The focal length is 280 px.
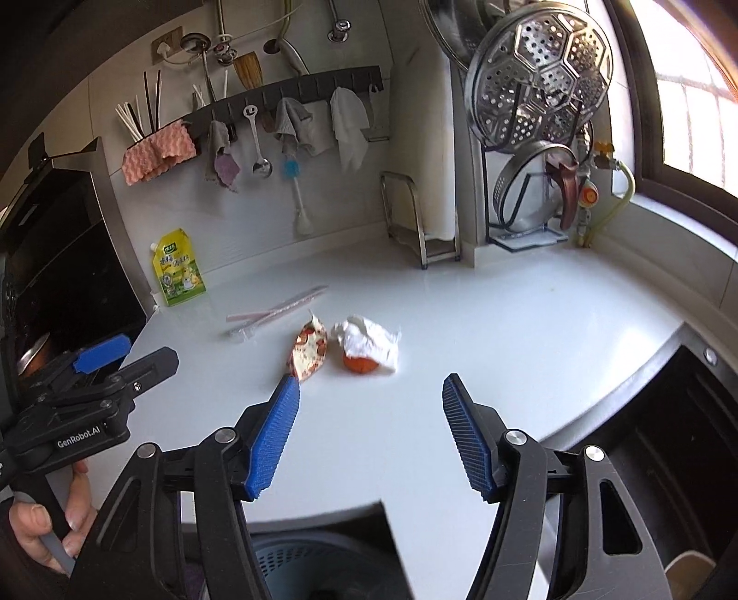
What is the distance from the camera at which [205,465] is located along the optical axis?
59 mm

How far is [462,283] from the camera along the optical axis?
0.45 meters

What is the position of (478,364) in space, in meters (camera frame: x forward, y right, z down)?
(0.302, 0.122, 0.057)

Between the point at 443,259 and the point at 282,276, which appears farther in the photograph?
the point at 282,276

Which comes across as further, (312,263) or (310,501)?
(312,263)

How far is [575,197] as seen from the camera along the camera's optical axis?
0.32 metres

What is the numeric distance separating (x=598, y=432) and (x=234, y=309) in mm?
601

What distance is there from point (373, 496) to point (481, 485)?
0.563 feet

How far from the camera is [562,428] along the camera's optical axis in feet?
0.68

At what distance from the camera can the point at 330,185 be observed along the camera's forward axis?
1.984 ft

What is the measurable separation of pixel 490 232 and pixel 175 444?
580 mm

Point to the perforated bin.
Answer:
(296,565)

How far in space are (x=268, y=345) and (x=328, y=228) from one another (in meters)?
0.37

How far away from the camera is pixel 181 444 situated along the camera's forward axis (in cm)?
26.0

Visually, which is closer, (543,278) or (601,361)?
(601,361)

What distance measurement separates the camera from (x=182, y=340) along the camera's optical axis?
0.46 metres

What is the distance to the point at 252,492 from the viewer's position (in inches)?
2.33

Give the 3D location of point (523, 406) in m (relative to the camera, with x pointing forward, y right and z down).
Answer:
(0.242, 0.152, 0.091)
